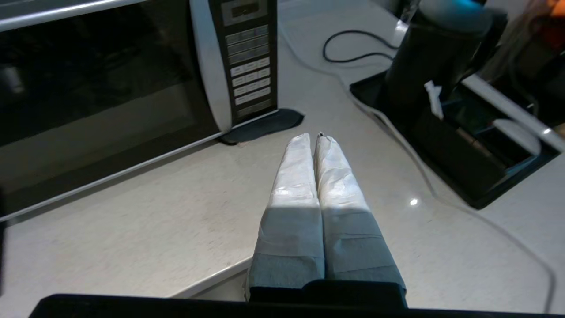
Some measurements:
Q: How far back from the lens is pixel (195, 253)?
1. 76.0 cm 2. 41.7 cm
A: 2. 41.7 cm
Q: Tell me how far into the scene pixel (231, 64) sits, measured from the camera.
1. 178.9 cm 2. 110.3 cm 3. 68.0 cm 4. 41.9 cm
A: 4. 41.9 cm
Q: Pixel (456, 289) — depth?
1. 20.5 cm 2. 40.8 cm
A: 2. 40.8 cm
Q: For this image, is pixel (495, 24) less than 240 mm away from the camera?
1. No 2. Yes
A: 1. No
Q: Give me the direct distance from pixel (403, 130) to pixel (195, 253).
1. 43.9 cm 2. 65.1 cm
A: 1. 43.9 cm
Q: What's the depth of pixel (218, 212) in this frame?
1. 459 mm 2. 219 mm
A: 1. 459 mm
